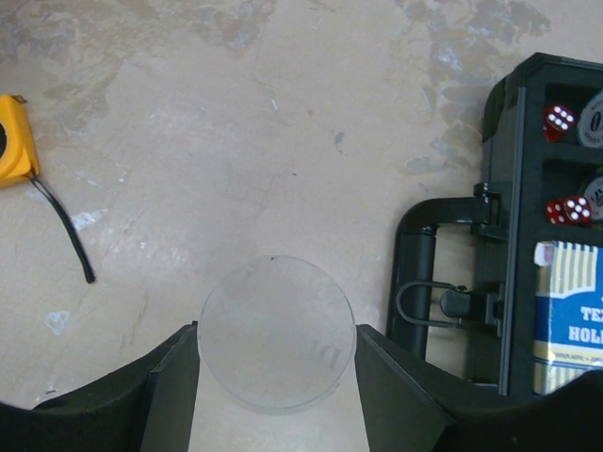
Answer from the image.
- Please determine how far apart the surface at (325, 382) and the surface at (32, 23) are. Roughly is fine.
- approximately 13 in
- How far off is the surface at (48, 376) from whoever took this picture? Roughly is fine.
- approximately 10 in
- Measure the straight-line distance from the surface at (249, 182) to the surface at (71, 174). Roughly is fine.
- approximately 5 in
